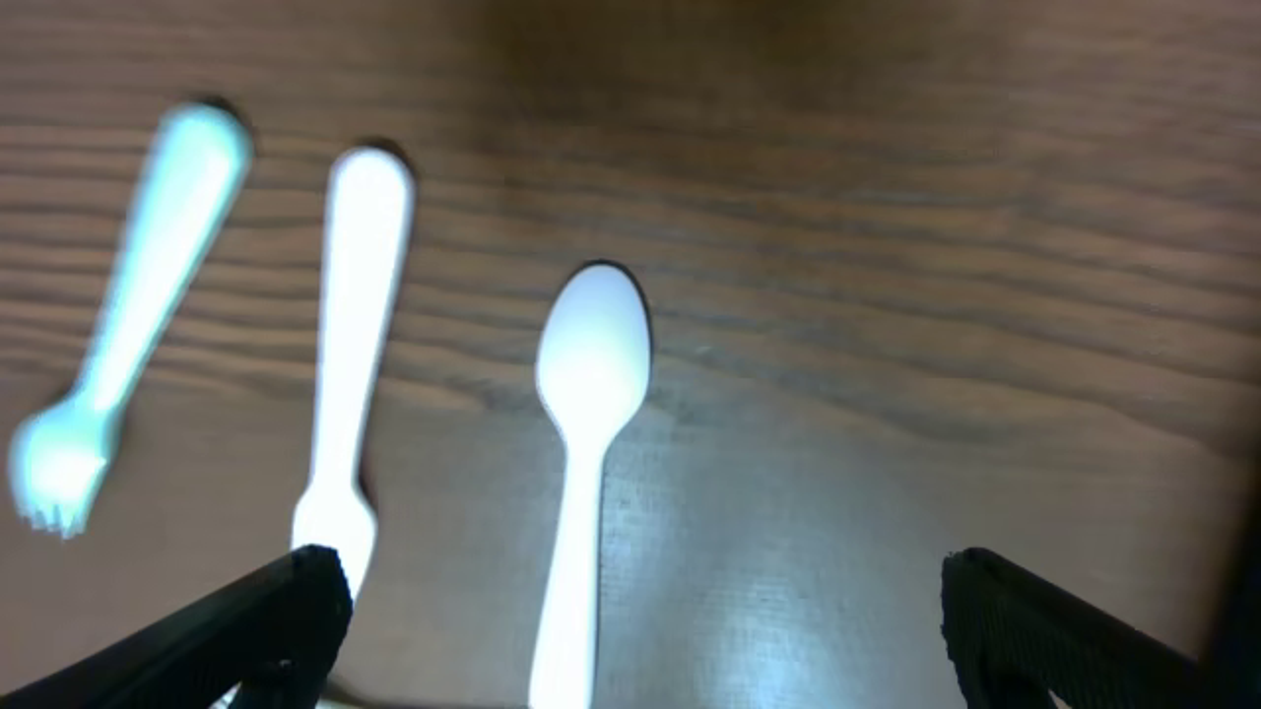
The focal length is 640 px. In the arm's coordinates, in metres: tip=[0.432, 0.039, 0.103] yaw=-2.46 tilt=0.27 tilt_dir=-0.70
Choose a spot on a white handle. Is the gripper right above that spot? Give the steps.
White handle: at (199, 150)
Spot straight below the gripper: (649, 397)
Offset right in the image ≈ -0.137 m
Offset up in the image ≈ 0.074 m
Image right, in the arm's axes = (cos(yaw), sin(yaw)) = (cos(-2.46), sin(-2.46)) = (-0.777, -0.630)
Image up, in the arm's axes = (-sin(yaw), cos(yaw)) = (0.630, -0.777)
Move = offset right * image right + offset up * image up = -0.137 * (-0.777, -0.630) + 0.074 * (0.630, -0.777) = (0.153, 0.029) m
Goal = tip + move = (0.432, 0.039) + (0.153, 0.029) = (0.585, 0.068) m
Distance to move = sqrt(0.153^2 + 0.029^2) = 0.156 m
Lined up (within 0.02 m)? 0.156 >= 0.02, so no
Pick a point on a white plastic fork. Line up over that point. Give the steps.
White plastic fork: at (64, 444)
Spot straight below the gripper: (649, 397)
Offset right in the image ≈ -0.198 m
Offset up in the image ≈ -0.021 m
Image right, in the arm's axes = (cos(yaw), sin(yaw)) = (cos(-2.46), sin(-2.46)) = (-0.777, -0.630)
Image up, in the arm's axes = (-sin(yaw), cos(yaw)) = (0.630, -0.777)
Move = offset right * image right + offset up * image up = -0.198 * (-0.777, -0.630) + (-0.021) * (0.630, -0.777) = (0.141, 0.141) m
Goal = tip + move = (0.432, 0.039) + (0.141, 0.141) = (0.573, 0.180) m
Distance to move = sqrt(0.141^2 + 0.141^2) = 0.199 m
Lined up before the move (within 0.02 m)? 0.199 >= 0.02, so no
